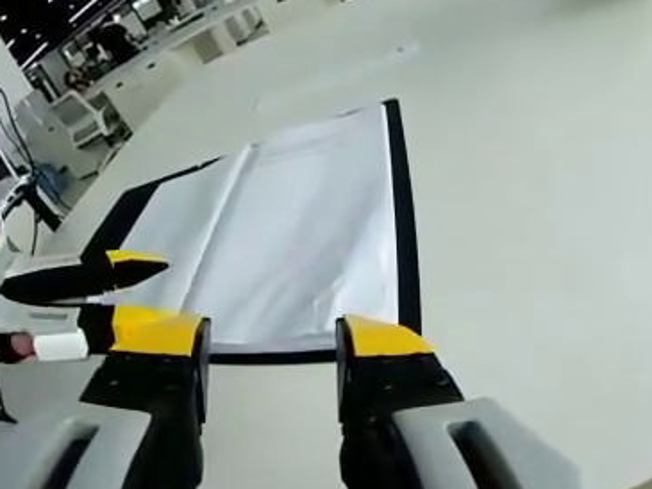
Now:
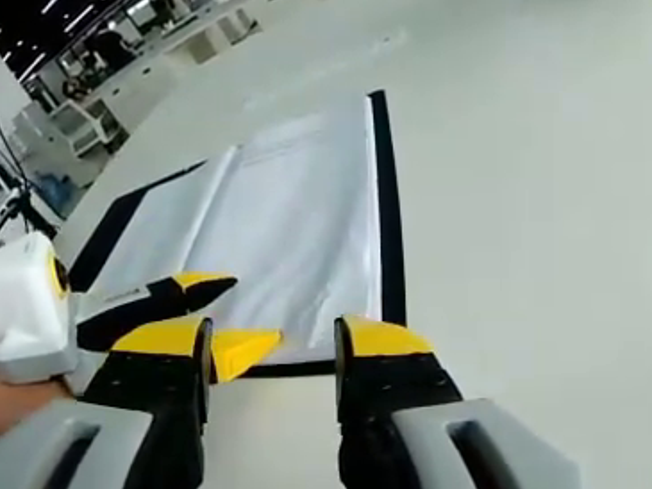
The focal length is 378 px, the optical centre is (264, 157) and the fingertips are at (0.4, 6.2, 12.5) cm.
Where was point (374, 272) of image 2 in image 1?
[390, 268]
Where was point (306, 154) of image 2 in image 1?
[321, 156]
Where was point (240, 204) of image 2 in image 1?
[256, 202]
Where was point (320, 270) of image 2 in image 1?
[334, 265]
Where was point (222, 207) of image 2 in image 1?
[238, 204]
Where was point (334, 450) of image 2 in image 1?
[336, 450]
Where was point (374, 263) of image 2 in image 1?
[390, 260]
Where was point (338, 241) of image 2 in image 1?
[352, 240]
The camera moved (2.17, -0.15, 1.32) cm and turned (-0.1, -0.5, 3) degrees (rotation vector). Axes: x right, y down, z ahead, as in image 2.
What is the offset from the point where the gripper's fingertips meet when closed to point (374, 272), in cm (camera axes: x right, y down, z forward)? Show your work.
Match in image 1: (390, 268)
Lens distortion: too large to triangulate
Estimated depth ≈ 22.5 cm
Right of the camera ≈ 7.0 cm
Down from the camera ≈ 7.3 cm
From the fingertips = (right, down, depth) - fingertips = (7.0, 7.3, 22.5) - (0.4, 6.2, 12.5) = (6.6, 1.1, 10.0) cm
Would closing now pinch that exact spot? no
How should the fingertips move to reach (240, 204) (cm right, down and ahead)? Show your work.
Match in image 1: (256, 202)
Lens distortion: small
Corrected for the turn = (256, 202) rotated by (0.1, 0.5, -3) degrees = (262, 202)
Shift in x = 262 - 240 = 22 px
Pixels from centre = 262 - 264 = -2 px
Depth = (focal length × move right - pixels from centre × move ahead) / shift = (378 × 2.17 - (-2) × 1.32) / 22 = (820.26 - (-2.64)) / 22 = 822.9 / 22 = 37.4 cm
Right of the camera = (x - centre x) × depth / focal length = (240 - 264) × 37.4 / 378 = -2.4 cm
Down from the camera = (y - centre y) × depth / focal length = (204 - 157) × 37.4 / 378 = 4.7 cm
From the fingertips = (right, down, depth) - fingertips = (-2.4, 4.7, 37.4) - (0.4, 6.2, 12.5) = (-2.8, -1.5, 24.9) cm
Would closing now pinch that exact spot? no
